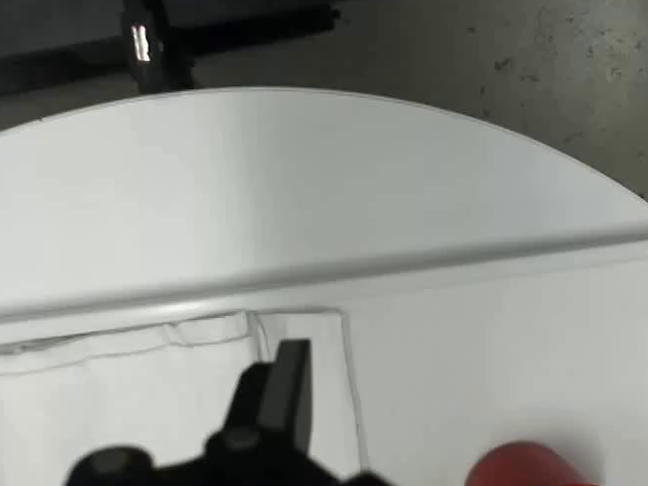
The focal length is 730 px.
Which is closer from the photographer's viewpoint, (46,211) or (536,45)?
(46,211)

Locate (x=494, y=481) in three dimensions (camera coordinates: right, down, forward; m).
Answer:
(0.107, 0.149, 0.441)

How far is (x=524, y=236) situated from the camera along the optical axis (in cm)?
45.5

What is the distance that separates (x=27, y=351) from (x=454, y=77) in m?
0.917

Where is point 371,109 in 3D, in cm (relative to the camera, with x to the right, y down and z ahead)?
(2.9, -7.9, 43.6)

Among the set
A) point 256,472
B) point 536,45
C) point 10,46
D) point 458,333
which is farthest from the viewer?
point 536,45

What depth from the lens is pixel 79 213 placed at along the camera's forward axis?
431 mm

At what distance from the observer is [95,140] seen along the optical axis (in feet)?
1.400

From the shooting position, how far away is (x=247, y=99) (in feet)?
1.413

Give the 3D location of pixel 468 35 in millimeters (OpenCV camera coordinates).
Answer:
(234, -335, 1180)

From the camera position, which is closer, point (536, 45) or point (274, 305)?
point (274, 305)

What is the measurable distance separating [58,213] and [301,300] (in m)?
0.148

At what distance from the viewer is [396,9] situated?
3.821 ft

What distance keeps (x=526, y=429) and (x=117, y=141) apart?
0.315 m

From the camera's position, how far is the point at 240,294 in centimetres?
43.0

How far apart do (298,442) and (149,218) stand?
323 mm

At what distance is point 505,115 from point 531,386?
2.665 ft

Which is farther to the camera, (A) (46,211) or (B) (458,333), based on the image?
(B) (458,333)

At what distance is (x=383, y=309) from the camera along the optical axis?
45.1 cm

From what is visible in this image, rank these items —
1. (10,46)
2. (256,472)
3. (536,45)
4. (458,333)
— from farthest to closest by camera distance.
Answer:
(536,45) > (458,333) > (10,46) > (256,472)

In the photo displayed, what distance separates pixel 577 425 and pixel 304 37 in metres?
0.840

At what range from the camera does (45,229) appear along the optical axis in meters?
0.431

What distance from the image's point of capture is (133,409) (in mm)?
429
